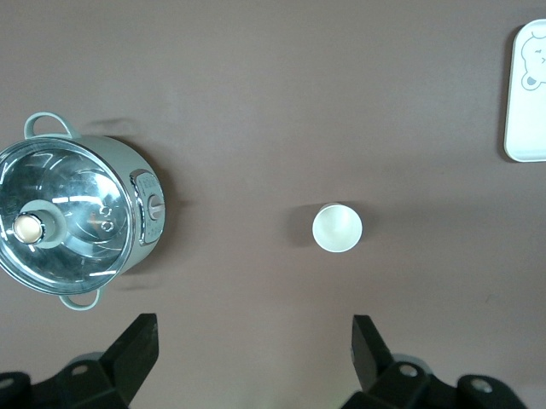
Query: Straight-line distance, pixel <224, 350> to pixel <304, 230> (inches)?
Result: roughly 11.7 inches
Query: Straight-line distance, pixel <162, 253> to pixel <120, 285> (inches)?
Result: roughly 4.4 inches
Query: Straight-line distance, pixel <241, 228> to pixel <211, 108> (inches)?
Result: roughly 8.7 inches
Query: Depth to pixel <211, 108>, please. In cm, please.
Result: roughly 57.6 centimeters
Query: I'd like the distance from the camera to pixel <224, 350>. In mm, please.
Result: roughly 663 millimeters
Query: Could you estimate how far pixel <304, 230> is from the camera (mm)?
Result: roughly 608 millimeters
